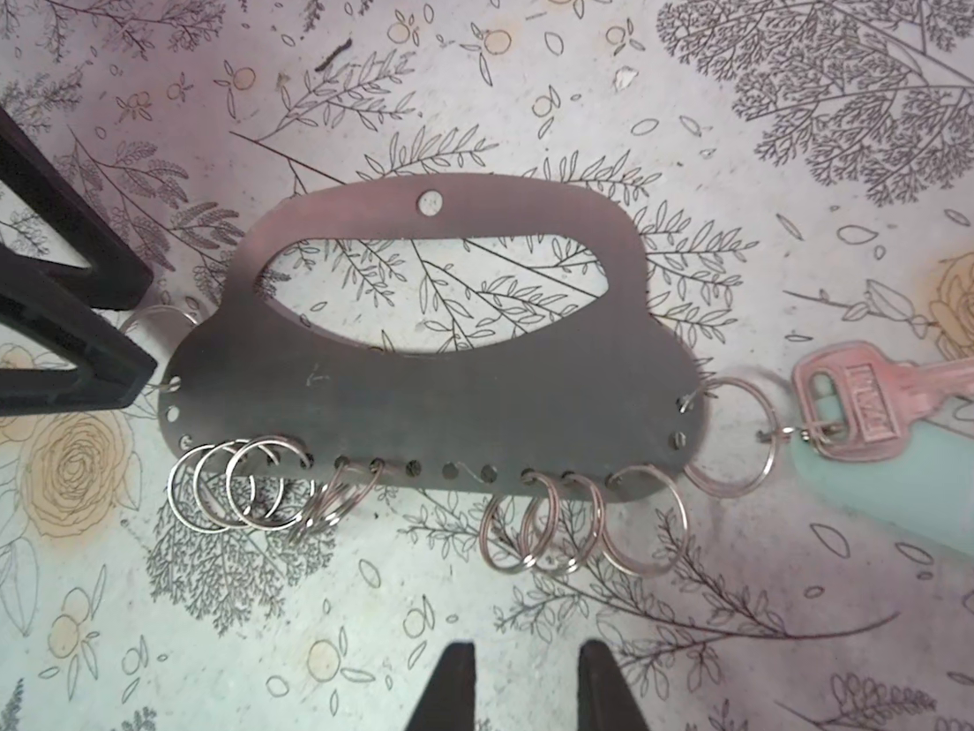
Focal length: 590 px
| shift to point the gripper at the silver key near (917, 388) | 9 cm right and 2 cm up |
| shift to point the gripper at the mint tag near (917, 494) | 9 cm right and 0 cm up |
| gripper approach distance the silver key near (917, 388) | 5 cm |
